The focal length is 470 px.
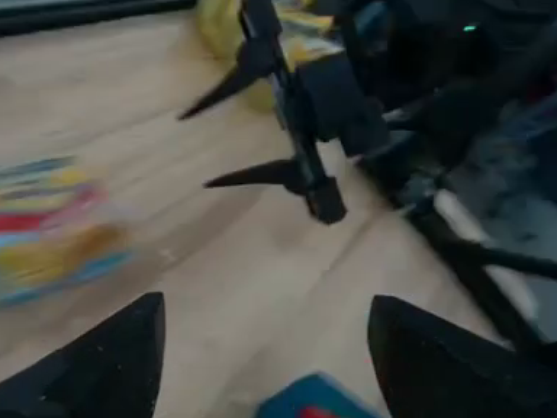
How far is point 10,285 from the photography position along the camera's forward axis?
1.058ft

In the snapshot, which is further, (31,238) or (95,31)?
(95,31)

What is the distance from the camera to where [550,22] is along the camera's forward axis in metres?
0.385

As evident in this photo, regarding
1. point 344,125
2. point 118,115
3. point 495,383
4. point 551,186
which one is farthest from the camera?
point 551,186

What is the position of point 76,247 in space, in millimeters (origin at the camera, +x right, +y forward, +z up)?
(-167, 370, -31)

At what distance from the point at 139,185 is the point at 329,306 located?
251 mm

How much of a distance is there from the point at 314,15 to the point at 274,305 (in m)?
0.399

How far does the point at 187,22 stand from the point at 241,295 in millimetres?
388

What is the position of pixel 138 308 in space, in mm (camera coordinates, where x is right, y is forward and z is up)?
(-28, 89, -20)

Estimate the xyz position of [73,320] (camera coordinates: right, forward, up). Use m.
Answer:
(-0.157, 0.340, -0.085)

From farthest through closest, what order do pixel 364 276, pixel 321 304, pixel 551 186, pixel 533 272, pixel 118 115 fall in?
pixel 551 186, pixel 533 272, pixel 364 276, pixel 321 304, pixel 118 115

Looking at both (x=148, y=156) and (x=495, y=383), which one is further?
(x=148, y=156)

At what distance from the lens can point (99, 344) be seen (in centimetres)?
7.2

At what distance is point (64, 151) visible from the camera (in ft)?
1.335

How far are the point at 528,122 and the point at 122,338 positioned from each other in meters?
3.508

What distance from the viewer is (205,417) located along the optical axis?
1.222 ft

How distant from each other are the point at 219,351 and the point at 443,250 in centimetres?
47.1

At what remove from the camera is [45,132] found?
1.323 ft

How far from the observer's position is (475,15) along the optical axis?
1.032 ft

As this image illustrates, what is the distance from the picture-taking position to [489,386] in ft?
0.219

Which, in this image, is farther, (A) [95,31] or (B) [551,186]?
(B) [551,186]

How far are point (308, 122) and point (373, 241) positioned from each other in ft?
1.081

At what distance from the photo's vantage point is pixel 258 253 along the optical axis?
1.659 ft
